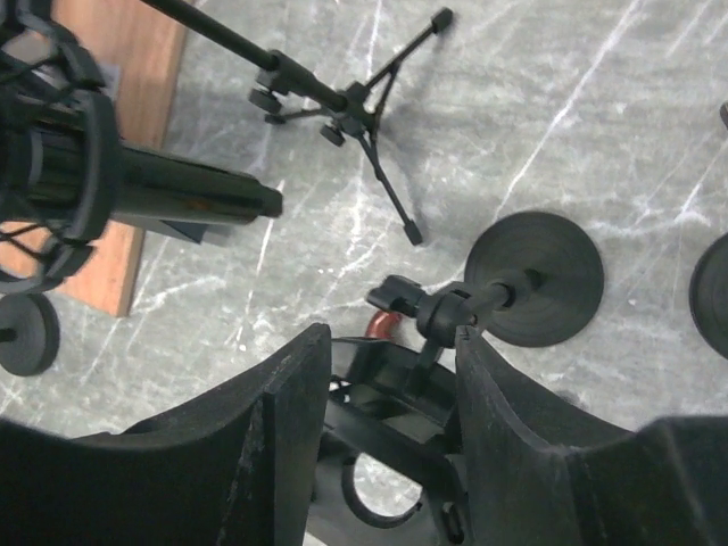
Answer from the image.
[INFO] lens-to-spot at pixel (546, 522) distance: 5.4 centimeters
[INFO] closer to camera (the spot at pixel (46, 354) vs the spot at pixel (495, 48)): the spot at pixel (495, 48)
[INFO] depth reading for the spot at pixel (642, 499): 3.3 centimeters
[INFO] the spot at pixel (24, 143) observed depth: 17.1 centimeters
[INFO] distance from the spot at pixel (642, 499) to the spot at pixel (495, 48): 43.0 centimeters
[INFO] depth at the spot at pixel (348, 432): 15.3 centimeters
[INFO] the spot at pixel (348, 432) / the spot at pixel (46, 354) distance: 61.7 centimeters
